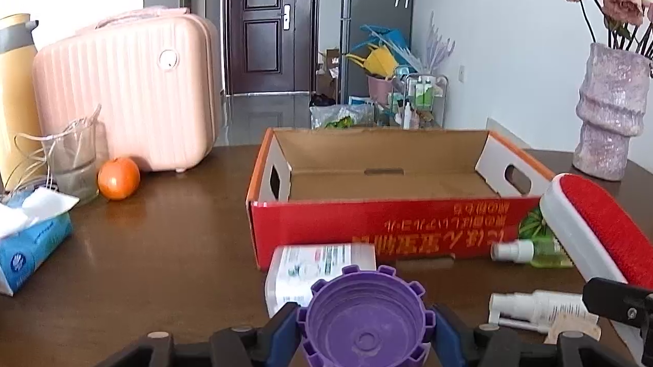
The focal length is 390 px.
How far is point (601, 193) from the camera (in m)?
0.210
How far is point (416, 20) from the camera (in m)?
2.642
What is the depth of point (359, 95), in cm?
300.3
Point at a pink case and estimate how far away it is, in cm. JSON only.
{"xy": [127, 90], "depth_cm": 44.9}
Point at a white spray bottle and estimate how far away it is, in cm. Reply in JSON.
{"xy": [539, 307], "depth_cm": 28.3}
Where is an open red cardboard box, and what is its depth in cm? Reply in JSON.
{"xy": [395, 229], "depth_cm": 34.4}
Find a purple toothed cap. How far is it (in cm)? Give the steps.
Position in the image: (367, 330)
Edges: (303, 330), (433, 328)
Size in pixels = √((433 − 303)² + (330 − 328)²) = 130 px
Actual size ≈ 4.6 cm
Depth = focal length × actual size ÷ size in pixels = 390 × 4.6 ÷ 130 = 13.8 cm
